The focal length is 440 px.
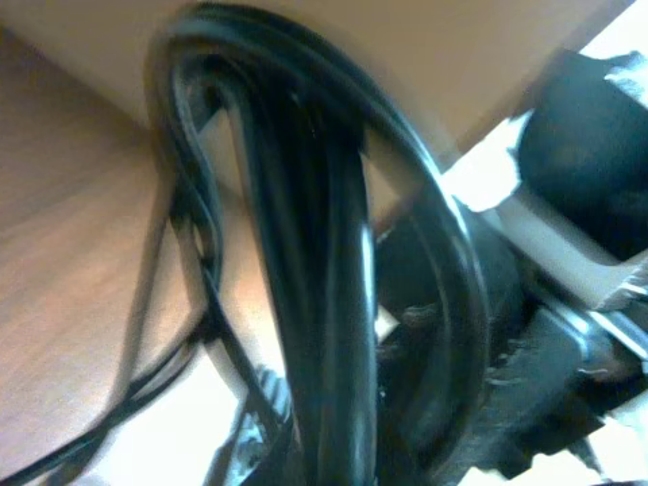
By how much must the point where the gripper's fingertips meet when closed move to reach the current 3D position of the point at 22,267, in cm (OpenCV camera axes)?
(-32.7, -0.7, 38.9)

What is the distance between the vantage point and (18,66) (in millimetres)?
694

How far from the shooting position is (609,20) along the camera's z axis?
1.978 ft

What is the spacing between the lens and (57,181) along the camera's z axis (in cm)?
59.3

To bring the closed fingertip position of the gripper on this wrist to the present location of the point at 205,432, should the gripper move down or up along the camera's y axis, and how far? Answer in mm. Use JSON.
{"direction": "down", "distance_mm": 176}

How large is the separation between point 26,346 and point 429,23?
65.1cm

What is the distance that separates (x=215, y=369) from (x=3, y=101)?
1.547 feet

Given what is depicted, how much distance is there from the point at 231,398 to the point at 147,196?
33.7 centimetres

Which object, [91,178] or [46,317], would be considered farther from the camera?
[91,178]

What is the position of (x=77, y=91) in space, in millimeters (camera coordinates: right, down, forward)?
(-406, -251, 745)

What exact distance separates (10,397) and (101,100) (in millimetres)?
543

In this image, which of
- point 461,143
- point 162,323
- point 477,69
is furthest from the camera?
point 461,143

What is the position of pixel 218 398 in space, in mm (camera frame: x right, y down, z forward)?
(-126, 186, 529)

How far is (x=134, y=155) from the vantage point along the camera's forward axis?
2.387 ft

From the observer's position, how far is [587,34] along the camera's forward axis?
0.62 metres

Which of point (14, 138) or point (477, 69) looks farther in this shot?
point (477, 69)

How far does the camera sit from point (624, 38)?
0.64 meters

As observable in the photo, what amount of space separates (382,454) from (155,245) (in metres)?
0.62

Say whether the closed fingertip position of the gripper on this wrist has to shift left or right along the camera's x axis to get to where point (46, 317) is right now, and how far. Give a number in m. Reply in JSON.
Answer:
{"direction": "left", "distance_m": 0.290}

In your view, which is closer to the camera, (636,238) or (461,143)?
(636,238)

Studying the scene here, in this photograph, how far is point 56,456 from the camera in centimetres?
39.1

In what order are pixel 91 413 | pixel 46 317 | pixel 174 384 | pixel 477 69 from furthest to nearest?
pixel 477 69
pixel 174 384
pixel 46 317
pixel 91 413

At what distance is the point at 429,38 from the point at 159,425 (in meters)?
0.63

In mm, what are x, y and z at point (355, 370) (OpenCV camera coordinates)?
(5, 21, 70)

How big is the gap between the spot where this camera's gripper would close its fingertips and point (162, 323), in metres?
0.50

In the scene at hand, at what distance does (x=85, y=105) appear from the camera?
2.415 ft

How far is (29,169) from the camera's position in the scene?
0.58 meters
